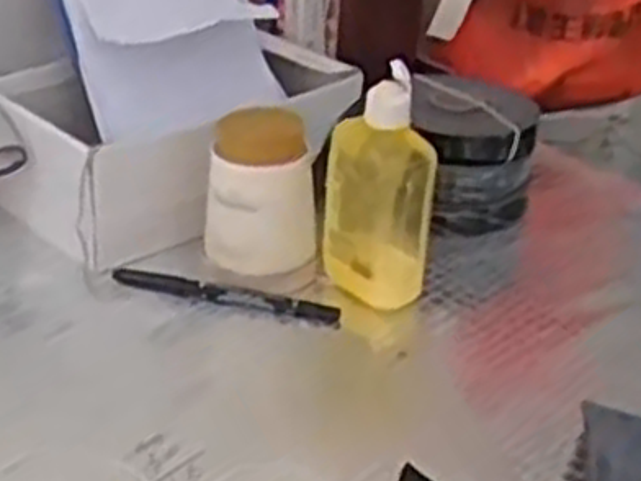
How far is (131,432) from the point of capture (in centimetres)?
62.7

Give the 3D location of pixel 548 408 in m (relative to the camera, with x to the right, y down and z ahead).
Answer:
(0.127, 0.094, 0.646)

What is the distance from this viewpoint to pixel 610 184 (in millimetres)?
858

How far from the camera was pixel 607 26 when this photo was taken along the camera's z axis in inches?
36.48

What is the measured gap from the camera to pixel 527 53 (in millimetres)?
923

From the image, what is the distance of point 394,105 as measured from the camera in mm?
682

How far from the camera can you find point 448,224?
80.3cm

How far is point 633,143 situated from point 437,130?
0.317m

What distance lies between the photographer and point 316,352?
711 millimetres

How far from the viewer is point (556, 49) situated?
35.91 inches

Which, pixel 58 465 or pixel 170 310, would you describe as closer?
pixel 58 465

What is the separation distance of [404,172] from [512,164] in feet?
0.537

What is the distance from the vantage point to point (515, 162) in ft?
2.748

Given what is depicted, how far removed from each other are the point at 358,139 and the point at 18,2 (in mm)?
289

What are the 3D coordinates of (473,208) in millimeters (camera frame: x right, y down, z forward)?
(107, -22, 812)

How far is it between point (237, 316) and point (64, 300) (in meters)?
0.108

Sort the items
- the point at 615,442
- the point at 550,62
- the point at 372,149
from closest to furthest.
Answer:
the point at 615,442, the point at 372,149, the point at 550,62

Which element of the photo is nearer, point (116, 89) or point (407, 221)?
point (407, 221)

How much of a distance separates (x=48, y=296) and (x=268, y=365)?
5.74 inches

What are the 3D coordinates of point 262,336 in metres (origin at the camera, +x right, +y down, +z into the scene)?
(-0.035, 0.058, 0.711)

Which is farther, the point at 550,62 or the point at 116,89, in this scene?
the point at 550,62

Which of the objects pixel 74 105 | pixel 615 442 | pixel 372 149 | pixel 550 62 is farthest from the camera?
pixel 550 62

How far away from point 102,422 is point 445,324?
21.0 centimetres
